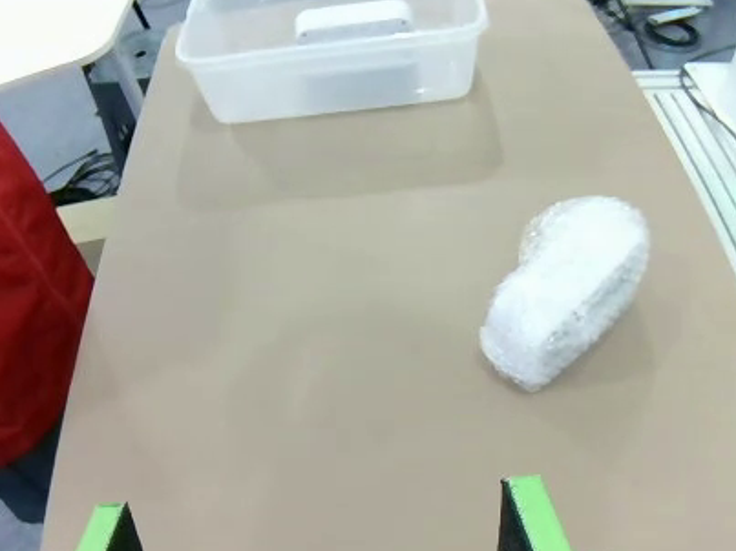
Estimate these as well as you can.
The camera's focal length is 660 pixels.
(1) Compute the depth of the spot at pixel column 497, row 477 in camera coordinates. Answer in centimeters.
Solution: around 45.3 cm
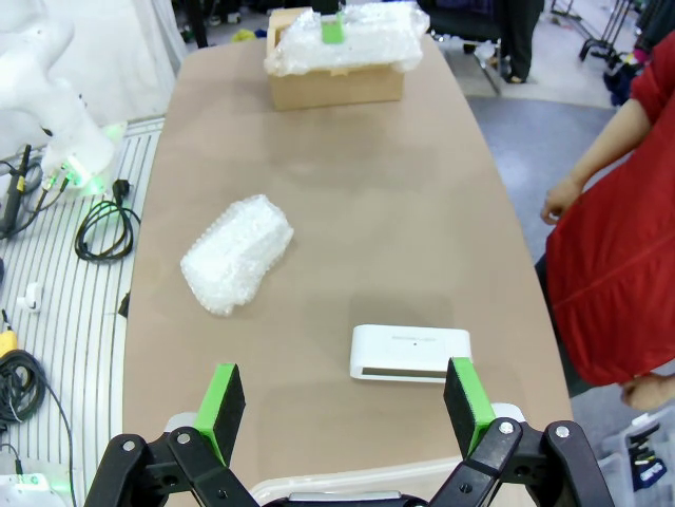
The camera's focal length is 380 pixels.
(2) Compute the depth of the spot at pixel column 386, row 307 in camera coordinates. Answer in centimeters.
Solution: around 50.0 cm
